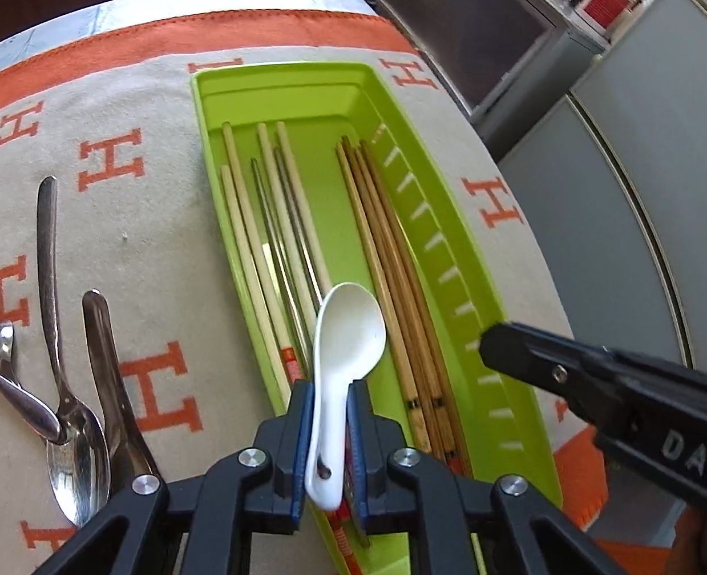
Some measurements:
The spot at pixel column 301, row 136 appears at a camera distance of 21.8 cm.
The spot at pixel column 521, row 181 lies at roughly 61.6 cm from the camera.
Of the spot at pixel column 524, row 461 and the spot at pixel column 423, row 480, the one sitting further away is the spot at pixel column 524, row 461.
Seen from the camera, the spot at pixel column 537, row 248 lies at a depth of 26.0 cm.
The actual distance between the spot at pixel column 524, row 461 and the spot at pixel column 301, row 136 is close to 24.0 cm.
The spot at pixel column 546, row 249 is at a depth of 59.1 cm.
